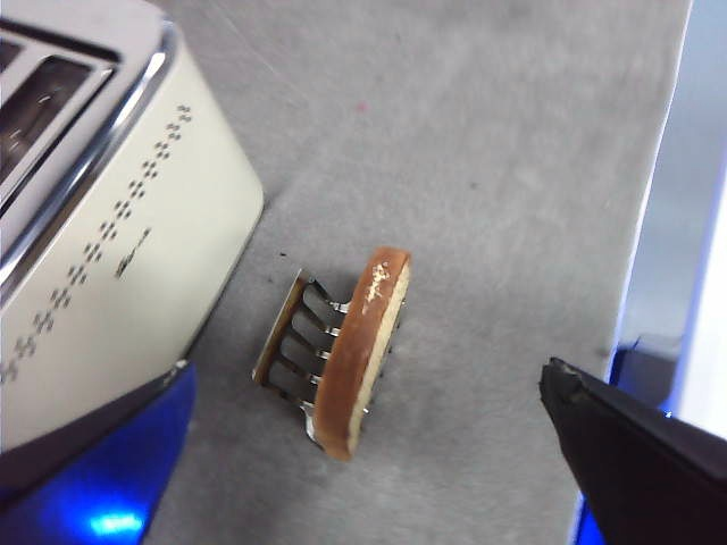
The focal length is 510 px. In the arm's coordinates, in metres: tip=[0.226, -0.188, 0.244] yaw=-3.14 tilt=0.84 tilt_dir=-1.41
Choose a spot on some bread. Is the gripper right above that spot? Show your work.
Bread: at (360, 351)
Where the gripper would land: (436, 475)
Error right in the picture ~ -0.024 m
Error up in the picture ~ 0.043 m
Picture right, in the arm's axes = (cos(yaw), sin(yaw)) = (cos(-3.14), sin(-3.14)) = (-1.000, -0.002)
Picture up, in the arm's axes = (-sin(yaw), cos(yaw)) = (0.002, -1.000)
Move = error right * picture right + error up * picture up = -0.024 * (-1.000, -0.002) + 0.043 * (0.002, -1.000) = (0.024, -0.043) m
Goal = tip + move = (0.226, -0.188) + (0.024, -0.043) = (0.250, -0.231) m
Distance to move = sqrt(0.024**2 + (-0.043)**2) = 0.049 m
Lined up (within 0.02 m)? 0.049 >= 0.02, so no
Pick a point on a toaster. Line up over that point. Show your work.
Toaster: at (101, 261)
Where the gripper would land: (436, 475)
Error right in the picture ~ -0.161 m
Error up in the picture ~ 0.095 m
Picture right, in the arm's axes = (cos(yaw), sin(yaw)) = (cos(-3.14), sin(-3.14)) = (-1.000, -0.002)
Picture up, in the arm's axes = (-sin(yaw), cos(yaw)) = (0.002, -1.000)
Move = error right * picture right + error up * picture up = -0.161 * (-1.000, -0.002) + 0.095 * (0.002, -1.000) = (0.161, -0.095) m
Goal = tip + move = (0.226, -0.188) + (0.161, -0.095) = (0.387, -0.283) m
Distance to move = sqrt(0.161**2 + (-0.095)**2) = 0.187 m
Already lined up (within 0.02 m)? 0.187 >= 0.02, so no
